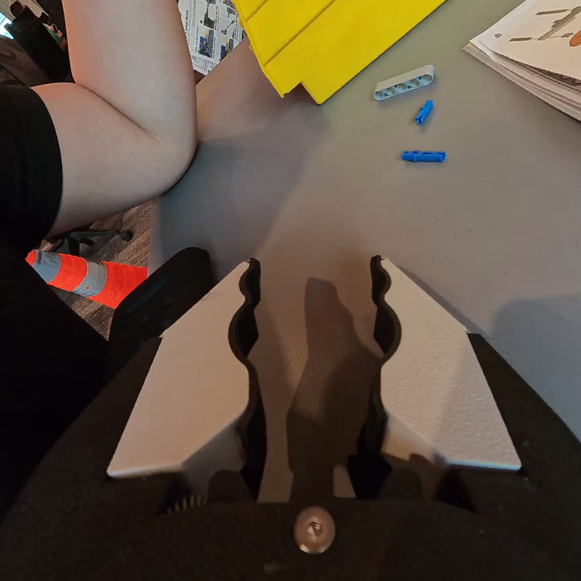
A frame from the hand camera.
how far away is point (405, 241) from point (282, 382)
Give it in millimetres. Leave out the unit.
95
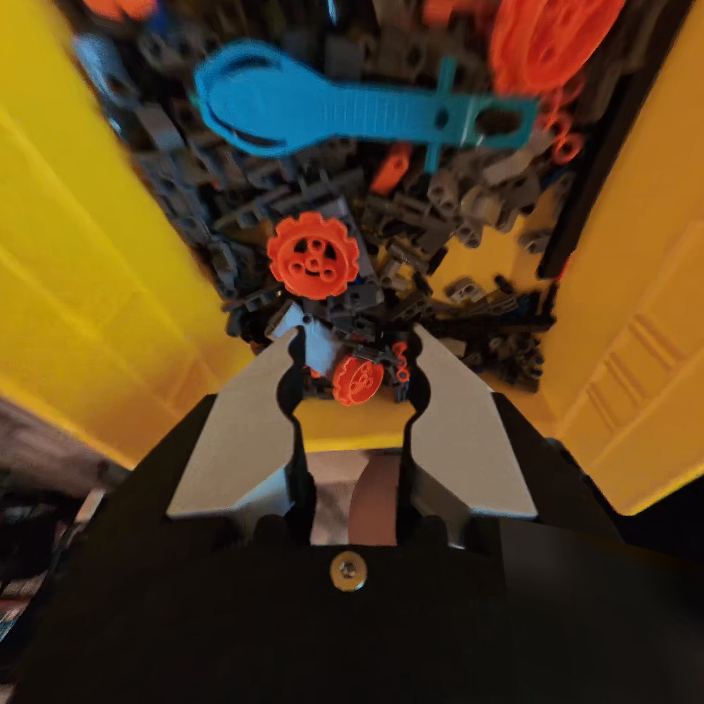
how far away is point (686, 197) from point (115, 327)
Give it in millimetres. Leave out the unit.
196
